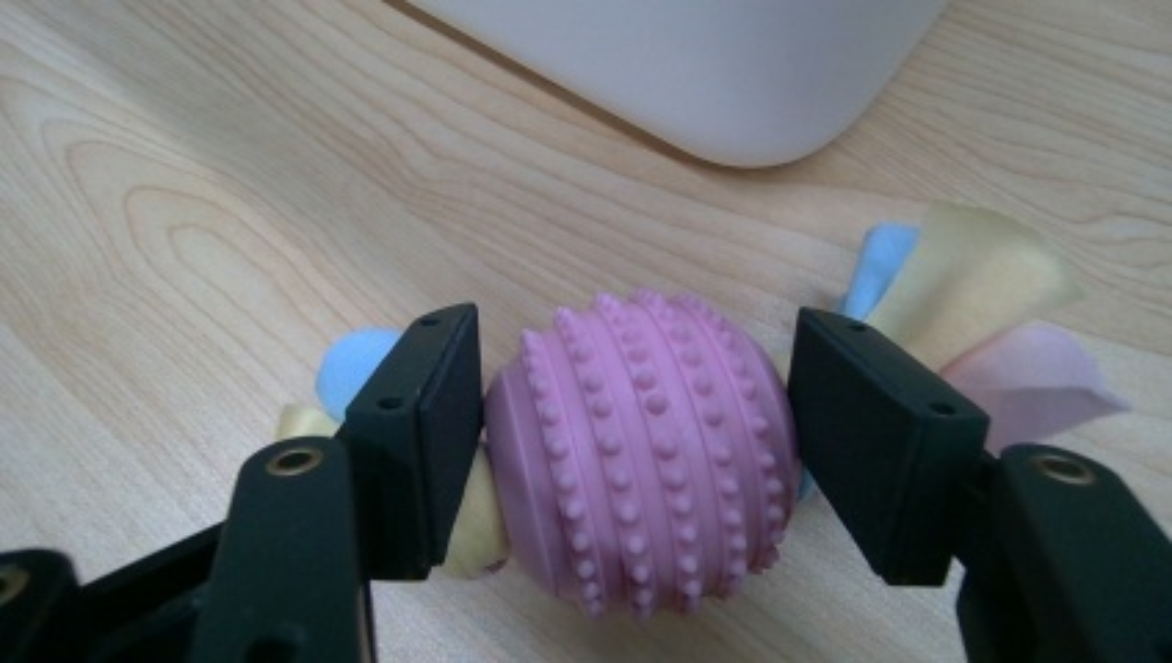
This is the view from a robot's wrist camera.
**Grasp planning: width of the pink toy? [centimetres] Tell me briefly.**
About 4.5 centimeters.

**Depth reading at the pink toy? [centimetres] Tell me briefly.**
It's 8.4 centimeters away.

